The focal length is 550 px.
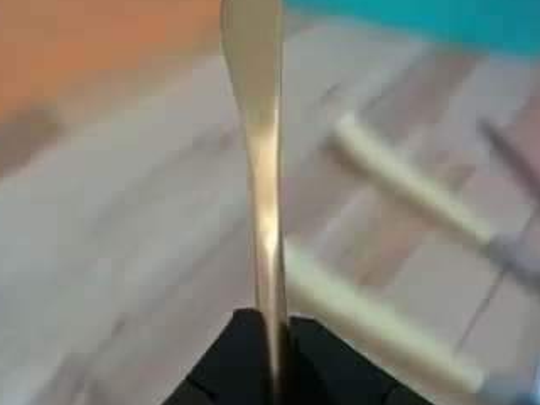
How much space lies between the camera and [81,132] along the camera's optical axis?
0.29 meters

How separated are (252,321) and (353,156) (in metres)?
0.24

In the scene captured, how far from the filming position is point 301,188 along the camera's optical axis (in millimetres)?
308

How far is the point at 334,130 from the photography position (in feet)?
1.09

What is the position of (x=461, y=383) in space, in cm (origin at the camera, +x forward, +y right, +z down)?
(25.3, 8.8, 8.4)

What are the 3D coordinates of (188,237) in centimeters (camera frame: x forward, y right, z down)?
(26.8, -4.1, 1.7)

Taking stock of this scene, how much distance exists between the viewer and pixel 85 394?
8.14 inches

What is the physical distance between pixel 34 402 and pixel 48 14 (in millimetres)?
247

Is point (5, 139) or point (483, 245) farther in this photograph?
point (483, 245)

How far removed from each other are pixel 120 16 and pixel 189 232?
17.4 centimetres

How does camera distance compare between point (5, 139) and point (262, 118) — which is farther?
point (5, 139)

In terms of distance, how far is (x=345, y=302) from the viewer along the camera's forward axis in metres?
0.26

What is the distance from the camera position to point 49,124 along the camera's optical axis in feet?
0.94

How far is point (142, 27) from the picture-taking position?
359mm

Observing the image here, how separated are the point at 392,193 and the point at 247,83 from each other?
21.6 centimetres

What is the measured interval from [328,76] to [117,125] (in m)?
0.15

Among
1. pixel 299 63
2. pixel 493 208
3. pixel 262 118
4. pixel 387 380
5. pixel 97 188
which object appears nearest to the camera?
pixel 387 380

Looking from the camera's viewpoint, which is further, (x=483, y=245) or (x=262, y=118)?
(x=483, y=245)

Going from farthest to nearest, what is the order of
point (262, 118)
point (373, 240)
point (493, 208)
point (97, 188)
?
1. point (493, 208)
2. point (373, 240)
3. point (97, 188)
4. point (262, 118)

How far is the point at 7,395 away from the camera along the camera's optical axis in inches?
7.79

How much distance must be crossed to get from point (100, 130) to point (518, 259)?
24.6 centimetres

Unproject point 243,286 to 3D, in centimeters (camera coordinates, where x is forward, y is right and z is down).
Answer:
(25.9, -1.3, 4.0)

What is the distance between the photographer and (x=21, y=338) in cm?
21.3
